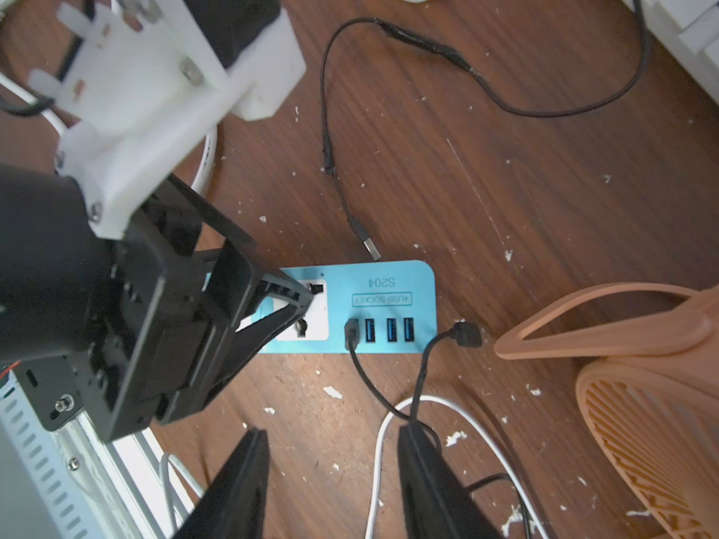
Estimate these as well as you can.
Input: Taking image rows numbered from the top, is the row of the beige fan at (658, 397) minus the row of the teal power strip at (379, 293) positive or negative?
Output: positive
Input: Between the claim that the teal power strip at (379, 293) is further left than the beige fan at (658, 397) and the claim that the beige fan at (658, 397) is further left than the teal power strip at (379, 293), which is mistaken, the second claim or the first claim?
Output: the second claim
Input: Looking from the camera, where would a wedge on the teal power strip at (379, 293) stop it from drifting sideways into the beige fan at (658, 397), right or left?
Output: right
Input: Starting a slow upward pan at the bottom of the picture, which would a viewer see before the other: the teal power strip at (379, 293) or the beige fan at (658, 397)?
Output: the beige fan
